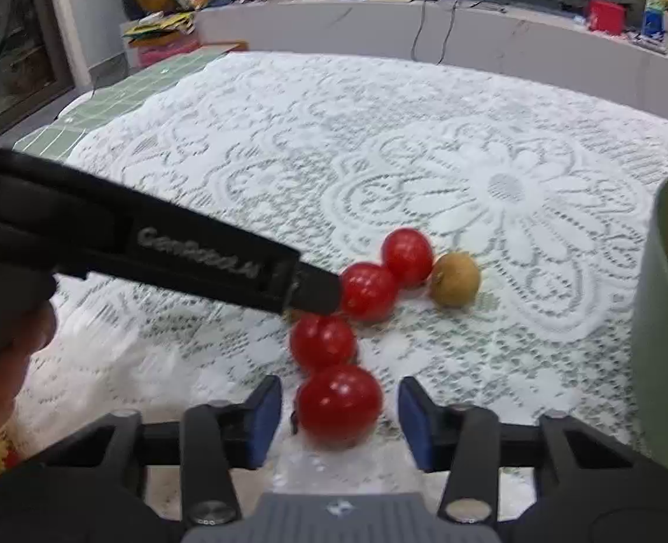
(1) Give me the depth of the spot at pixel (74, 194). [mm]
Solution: I'd say 82 millimeters.
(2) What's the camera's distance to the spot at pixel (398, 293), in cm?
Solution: Around 23.0 centimeters.
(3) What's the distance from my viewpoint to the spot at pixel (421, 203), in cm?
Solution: About 28.9 centimeters from the camera.
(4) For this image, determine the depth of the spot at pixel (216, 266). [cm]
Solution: About 11.0 centimeters from the camera.
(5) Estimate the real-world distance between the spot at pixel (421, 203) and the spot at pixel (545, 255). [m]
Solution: Looks like 0.090 meters.
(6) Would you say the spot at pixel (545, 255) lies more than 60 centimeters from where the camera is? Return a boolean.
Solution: false
